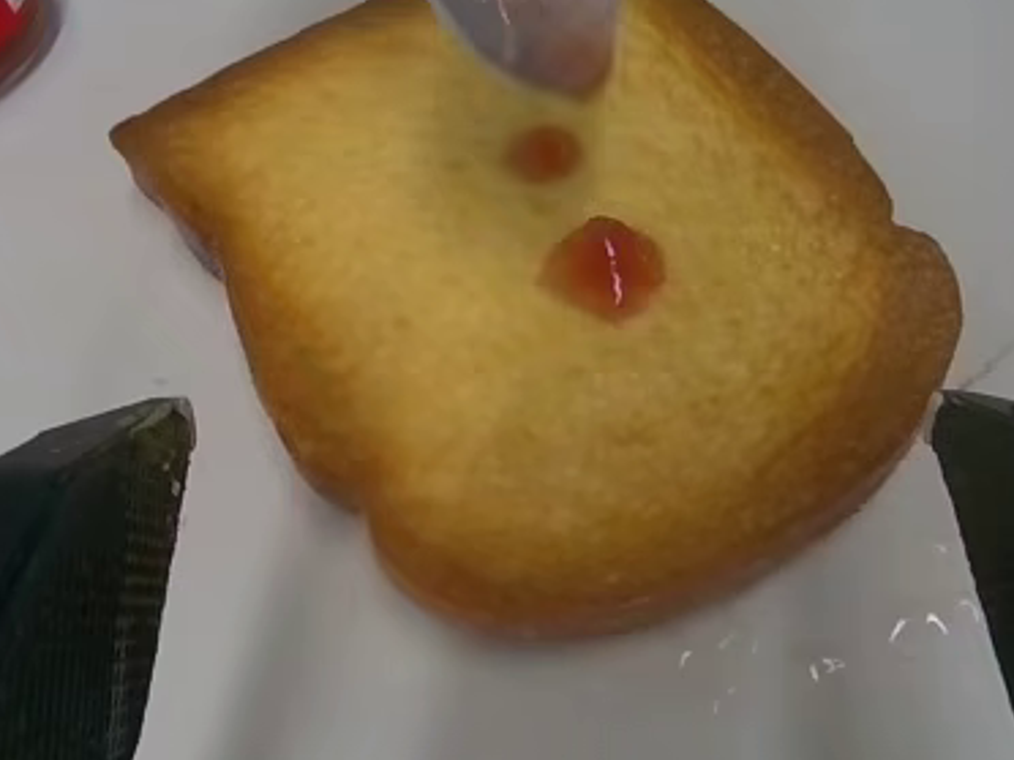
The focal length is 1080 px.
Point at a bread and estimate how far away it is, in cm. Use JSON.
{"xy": [568, 464], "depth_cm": 15.5}
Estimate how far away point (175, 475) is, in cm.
9.8
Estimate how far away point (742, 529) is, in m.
0.147
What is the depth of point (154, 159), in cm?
20.5
